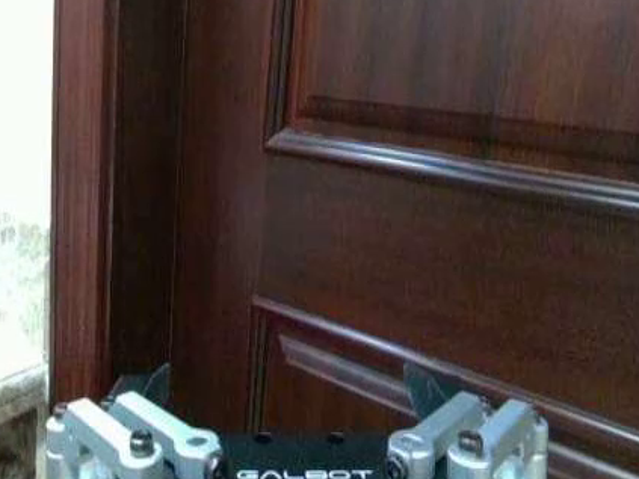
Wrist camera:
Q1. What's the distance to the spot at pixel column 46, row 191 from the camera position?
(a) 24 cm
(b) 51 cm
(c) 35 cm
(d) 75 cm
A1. b

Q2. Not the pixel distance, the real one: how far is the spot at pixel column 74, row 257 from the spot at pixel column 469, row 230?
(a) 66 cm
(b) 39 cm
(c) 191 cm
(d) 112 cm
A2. b

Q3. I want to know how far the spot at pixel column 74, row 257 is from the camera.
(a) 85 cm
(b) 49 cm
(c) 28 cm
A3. b

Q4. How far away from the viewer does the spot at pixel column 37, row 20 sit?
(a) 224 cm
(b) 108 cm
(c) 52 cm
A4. c

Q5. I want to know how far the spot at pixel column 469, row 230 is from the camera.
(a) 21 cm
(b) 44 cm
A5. b

